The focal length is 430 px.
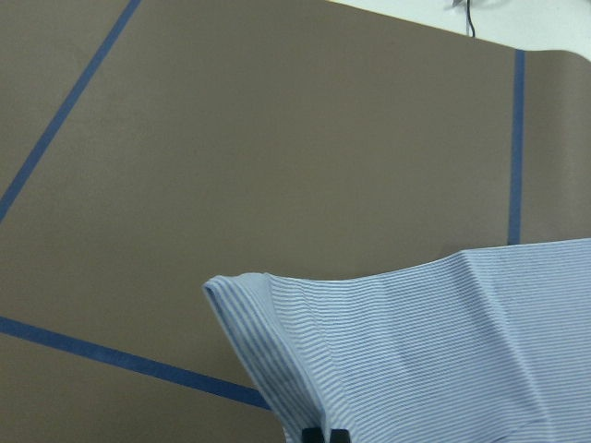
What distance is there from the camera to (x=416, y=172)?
0.400 metres

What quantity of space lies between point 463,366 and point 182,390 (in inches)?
7.67

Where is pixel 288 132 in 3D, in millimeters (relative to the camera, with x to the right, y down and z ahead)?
(-7, -88, 414)

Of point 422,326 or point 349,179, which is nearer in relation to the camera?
point 422,326

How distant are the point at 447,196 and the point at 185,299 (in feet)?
0.803

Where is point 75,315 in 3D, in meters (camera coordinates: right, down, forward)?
(-0.166, 0.069, 0.324)

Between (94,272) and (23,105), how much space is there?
0.192 metres

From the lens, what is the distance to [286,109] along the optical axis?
16.76 inches

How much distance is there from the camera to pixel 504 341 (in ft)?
0.978

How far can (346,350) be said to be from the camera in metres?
0.292

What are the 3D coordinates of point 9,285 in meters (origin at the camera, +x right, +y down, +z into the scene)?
(-0.221, 0.048, 0.330)

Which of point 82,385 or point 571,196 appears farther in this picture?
point 571,196

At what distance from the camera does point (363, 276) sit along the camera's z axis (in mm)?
350

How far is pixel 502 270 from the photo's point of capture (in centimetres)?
33.2

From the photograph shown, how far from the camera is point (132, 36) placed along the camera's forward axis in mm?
454

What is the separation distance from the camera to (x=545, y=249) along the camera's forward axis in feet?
1.132

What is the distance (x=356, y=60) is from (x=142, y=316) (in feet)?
1.091

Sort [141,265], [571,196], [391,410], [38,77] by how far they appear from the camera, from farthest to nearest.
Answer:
[38,77] → [571,196] → [141,265] → [391,410]

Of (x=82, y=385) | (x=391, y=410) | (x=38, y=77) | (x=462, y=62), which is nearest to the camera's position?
(x=391, y=410)

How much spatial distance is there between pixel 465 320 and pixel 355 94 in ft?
0.815

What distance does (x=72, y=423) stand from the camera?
0.292 meters

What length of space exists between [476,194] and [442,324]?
0.143m

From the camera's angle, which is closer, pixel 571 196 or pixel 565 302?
pixel 565 302
